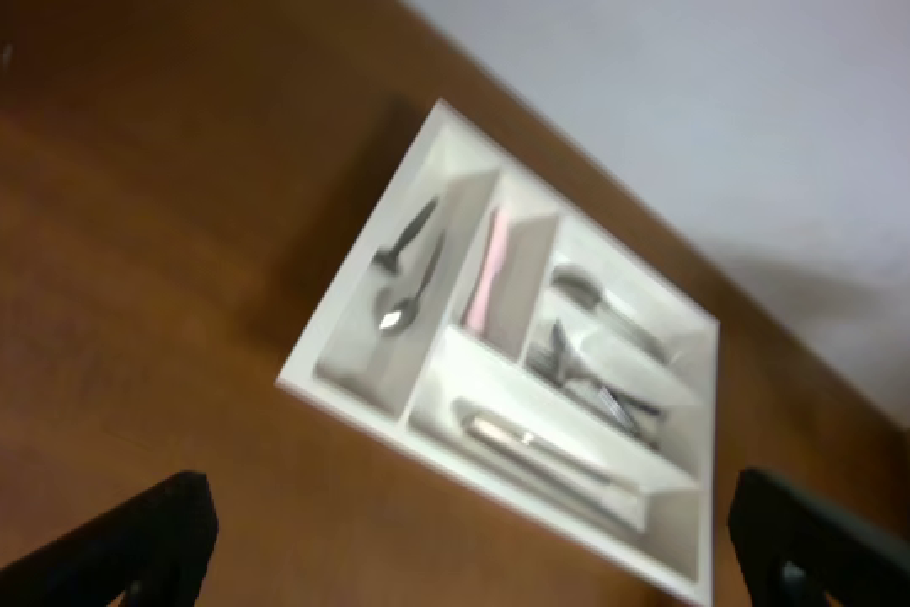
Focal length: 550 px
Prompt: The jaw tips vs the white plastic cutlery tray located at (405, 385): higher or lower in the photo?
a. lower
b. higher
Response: a

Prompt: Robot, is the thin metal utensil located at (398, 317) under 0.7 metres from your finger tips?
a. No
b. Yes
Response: b

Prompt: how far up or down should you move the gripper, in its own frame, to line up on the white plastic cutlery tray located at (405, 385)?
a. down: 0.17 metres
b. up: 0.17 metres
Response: a

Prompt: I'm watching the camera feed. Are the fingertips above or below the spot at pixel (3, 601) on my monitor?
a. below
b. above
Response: b

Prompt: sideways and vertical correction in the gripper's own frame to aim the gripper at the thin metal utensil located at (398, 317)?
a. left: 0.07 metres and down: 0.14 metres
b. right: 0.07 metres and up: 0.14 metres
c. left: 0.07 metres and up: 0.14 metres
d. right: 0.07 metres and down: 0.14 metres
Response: a

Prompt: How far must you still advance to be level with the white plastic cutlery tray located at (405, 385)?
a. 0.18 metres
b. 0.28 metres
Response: b

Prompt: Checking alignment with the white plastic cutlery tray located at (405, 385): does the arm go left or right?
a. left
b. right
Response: a

